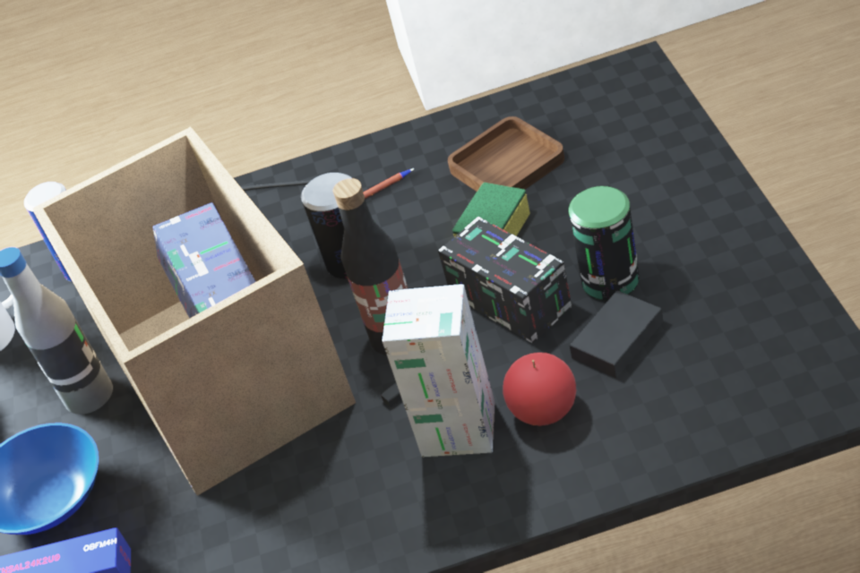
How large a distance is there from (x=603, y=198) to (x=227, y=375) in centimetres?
44.8

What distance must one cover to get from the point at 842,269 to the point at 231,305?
4.612 ft

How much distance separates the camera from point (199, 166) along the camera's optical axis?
1561mm

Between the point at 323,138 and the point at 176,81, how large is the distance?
49.9cm

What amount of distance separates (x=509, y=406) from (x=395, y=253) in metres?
0.21

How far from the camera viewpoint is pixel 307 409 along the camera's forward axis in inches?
57.14

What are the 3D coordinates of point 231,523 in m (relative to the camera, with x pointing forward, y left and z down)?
(1.402, 0.209, 0.249)

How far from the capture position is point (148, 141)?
3071 mm

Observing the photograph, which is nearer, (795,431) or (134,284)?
(795,431)

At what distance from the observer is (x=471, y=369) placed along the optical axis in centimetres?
131.8

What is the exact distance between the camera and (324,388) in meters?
1.45

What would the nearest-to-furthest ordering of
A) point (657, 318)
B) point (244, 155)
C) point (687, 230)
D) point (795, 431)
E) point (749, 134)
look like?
point (795, 431), point (657, 318), point (687, 230), point (749, 134), point (244, 155)

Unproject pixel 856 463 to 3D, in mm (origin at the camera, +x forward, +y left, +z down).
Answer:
(2083, -667, 276)

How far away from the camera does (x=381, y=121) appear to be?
294.6cm

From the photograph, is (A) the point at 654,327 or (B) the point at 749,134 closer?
(A) the point at 654,327

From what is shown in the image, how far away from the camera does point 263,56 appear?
3220 mm

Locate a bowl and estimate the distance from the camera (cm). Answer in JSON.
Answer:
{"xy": [45, 476], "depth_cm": 149.6}

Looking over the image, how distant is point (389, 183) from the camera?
1.73m
